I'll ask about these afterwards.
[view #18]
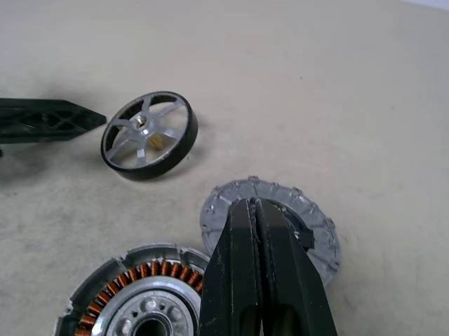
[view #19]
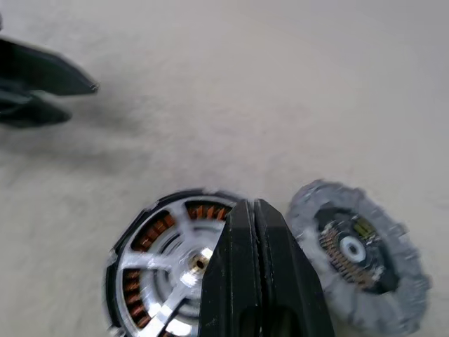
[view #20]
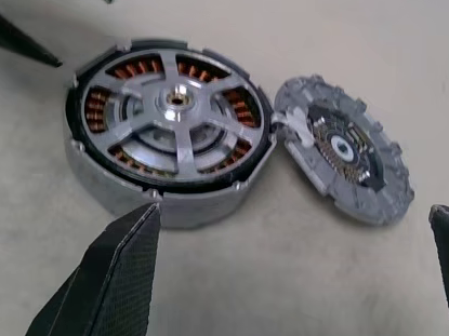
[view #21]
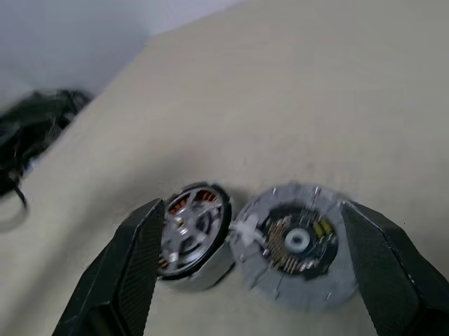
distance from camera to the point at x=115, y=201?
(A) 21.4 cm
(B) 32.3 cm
(B)
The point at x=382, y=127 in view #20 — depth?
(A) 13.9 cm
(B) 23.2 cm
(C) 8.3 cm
(B)
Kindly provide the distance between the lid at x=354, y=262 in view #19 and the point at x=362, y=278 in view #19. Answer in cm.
0.7 cm.
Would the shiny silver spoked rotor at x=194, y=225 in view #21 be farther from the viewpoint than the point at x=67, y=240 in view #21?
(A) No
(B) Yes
(A)
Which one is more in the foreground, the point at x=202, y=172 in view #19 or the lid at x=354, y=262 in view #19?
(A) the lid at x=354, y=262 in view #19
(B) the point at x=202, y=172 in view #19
(A)
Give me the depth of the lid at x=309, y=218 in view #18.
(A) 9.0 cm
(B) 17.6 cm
(B)
